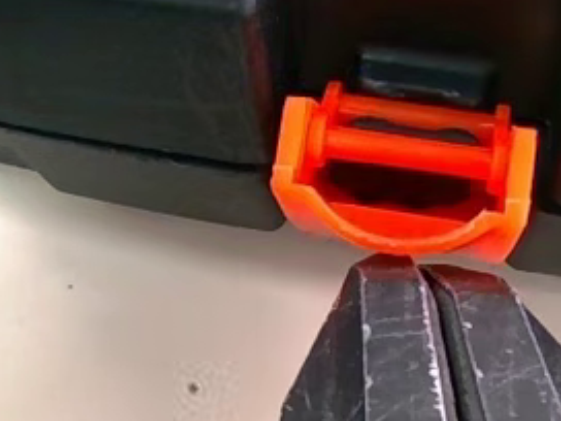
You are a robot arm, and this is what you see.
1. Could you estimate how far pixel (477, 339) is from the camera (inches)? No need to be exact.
3 inches
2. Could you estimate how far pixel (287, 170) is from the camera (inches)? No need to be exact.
4 inches
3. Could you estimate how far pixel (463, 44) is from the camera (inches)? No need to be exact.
4 inches
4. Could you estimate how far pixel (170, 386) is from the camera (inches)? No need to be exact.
5 inches
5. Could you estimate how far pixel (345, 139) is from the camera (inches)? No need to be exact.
4 inches
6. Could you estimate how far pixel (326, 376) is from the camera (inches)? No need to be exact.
3 inches
